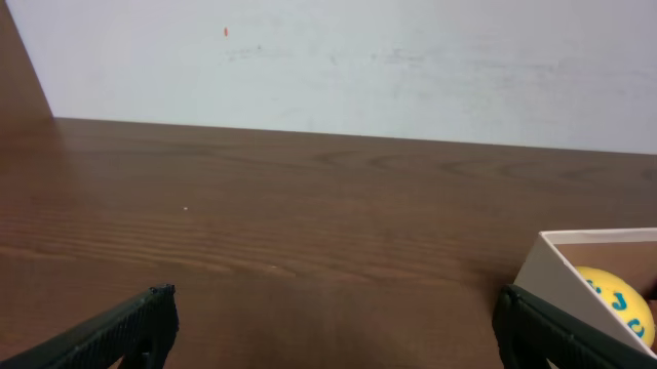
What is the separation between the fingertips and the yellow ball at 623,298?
~21.6 centimetres
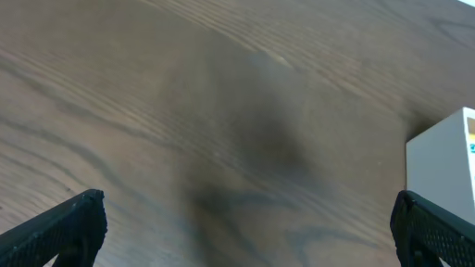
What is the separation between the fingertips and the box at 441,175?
~30.7 centimetres
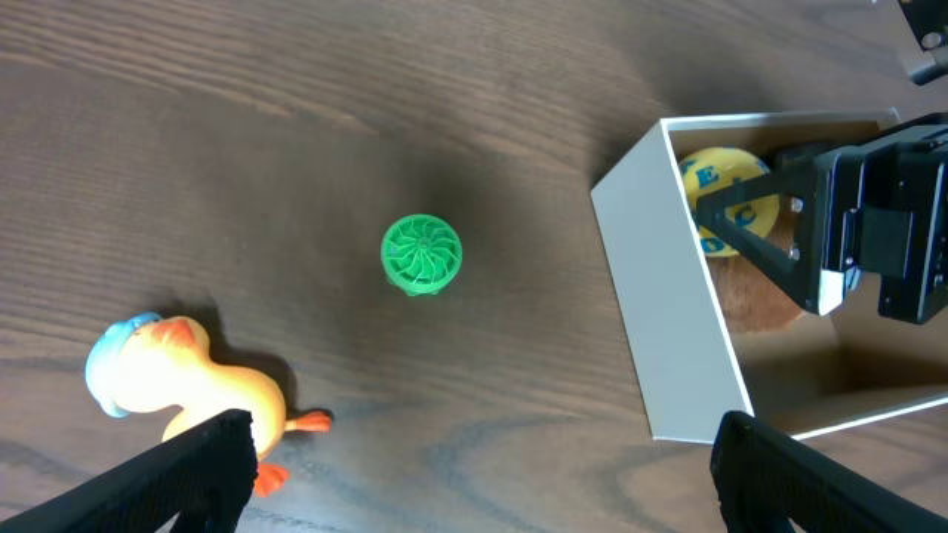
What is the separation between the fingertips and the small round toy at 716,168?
~26.2 centimetres
